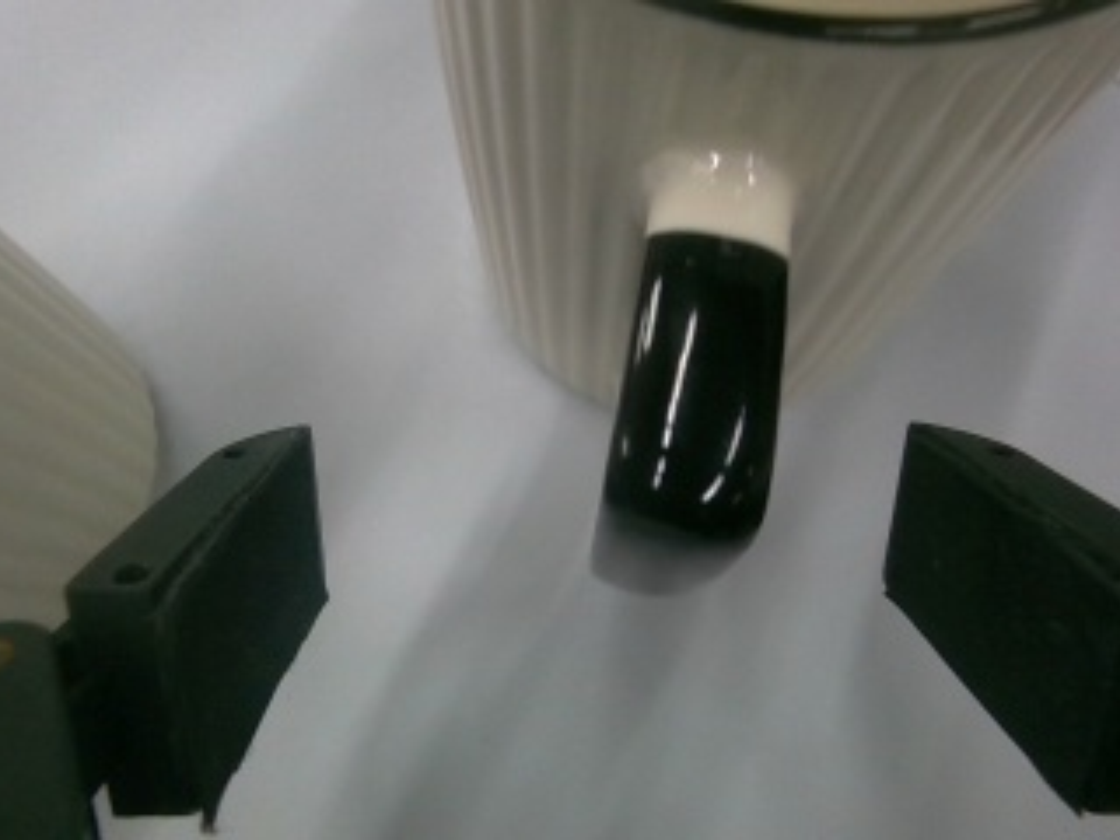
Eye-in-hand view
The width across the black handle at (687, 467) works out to 0.014 meters.
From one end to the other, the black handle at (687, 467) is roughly 0.027 meters.
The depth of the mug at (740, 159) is 0.074 meters.
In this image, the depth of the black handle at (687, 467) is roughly 0.066 meters.
